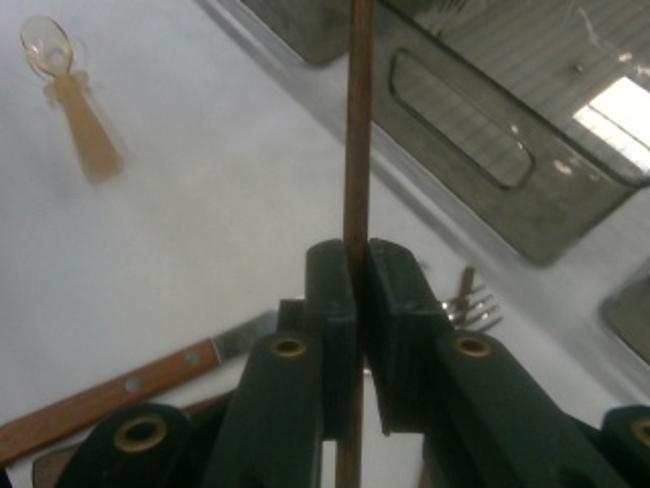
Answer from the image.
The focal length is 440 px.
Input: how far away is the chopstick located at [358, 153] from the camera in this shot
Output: 8.6 centimeters, roughly.
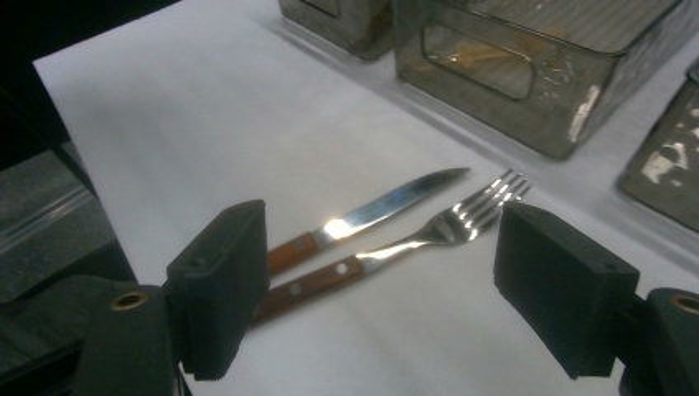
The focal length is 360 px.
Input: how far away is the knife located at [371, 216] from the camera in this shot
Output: 21.9 centimeters, roughly.
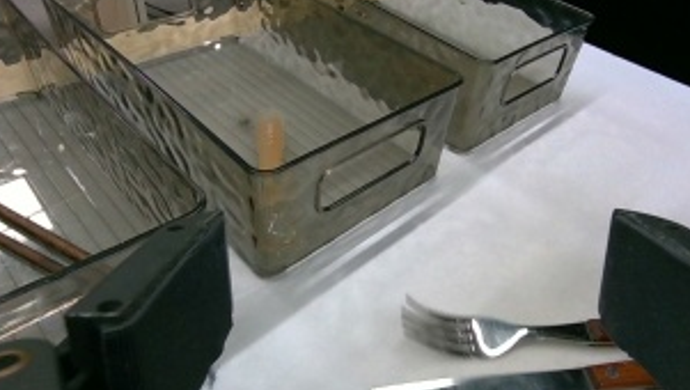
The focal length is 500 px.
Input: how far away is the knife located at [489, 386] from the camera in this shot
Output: 23.3 centimeters, roughly.
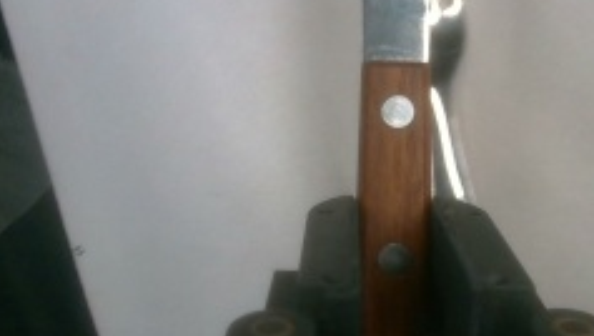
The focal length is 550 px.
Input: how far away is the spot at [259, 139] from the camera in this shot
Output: 16.1 centimeters, roughly.
